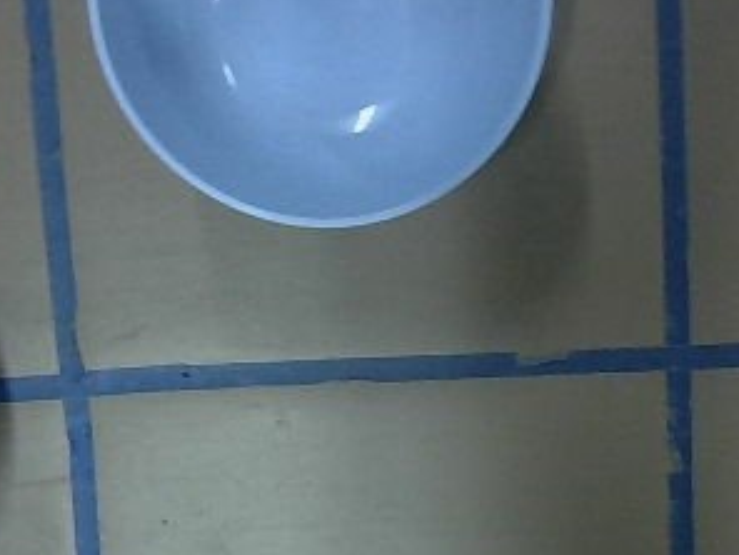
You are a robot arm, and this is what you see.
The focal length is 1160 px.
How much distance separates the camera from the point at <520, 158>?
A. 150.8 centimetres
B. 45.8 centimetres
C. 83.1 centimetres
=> B.
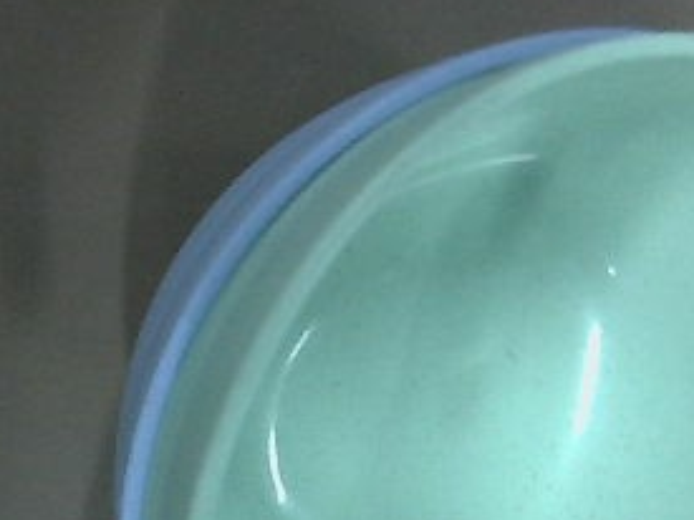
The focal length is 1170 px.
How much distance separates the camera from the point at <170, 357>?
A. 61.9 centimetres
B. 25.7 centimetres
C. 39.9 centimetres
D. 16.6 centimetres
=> D.
